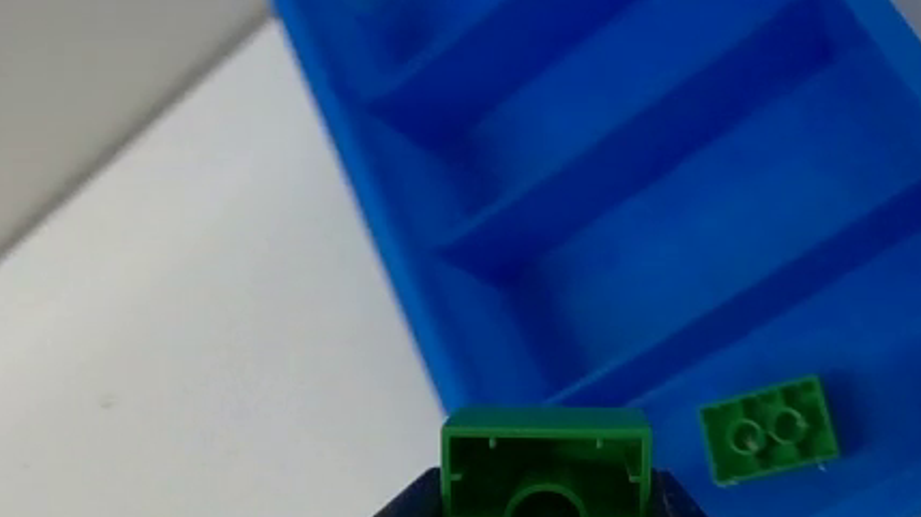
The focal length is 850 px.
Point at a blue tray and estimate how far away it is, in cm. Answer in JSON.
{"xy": [670, 174], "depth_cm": 36.8}
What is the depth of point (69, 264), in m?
0.535
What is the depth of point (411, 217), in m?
0.350
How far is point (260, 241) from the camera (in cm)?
46.9
